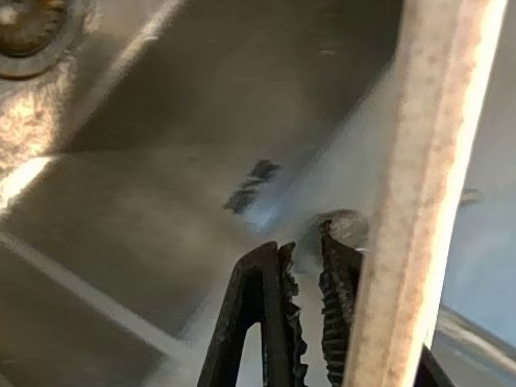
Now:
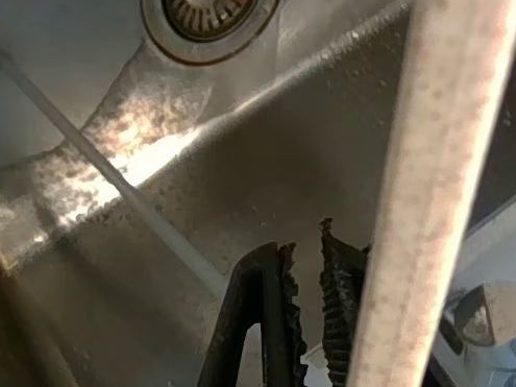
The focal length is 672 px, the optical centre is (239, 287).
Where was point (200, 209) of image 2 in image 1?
[79, 204]
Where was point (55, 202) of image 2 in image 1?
out of view
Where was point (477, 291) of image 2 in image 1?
[325, 222]
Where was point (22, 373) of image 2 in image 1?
out of view
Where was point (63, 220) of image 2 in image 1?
out of view
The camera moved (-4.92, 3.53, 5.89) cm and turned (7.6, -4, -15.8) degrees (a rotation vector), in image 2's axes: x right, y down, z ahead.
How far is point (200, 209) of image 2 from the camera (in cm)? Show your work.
In image 1: (79, 204)
Lens distortion: small
Without the rotation = (79, 204) rotated by (-7.6, 4, 15.8) degrees = (145, 260)
Parallax in x = 145 - 200 = -55 px
Pixels from centre = 145 - 239 = -94 px
Depth = (focal length * move right - pixels from centre * move ahead) / parallax = (672 * (-4.92) - (-94) * 5.89) / (-55) = (-3306.24 - (-553.66)) / (-55) = -2752.58 / (-55) = 50.0 cm
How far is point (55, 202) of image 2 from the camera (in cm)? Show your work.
In image 1: out of view, so can't triangulate
Depth by eye: about 48.8 cm
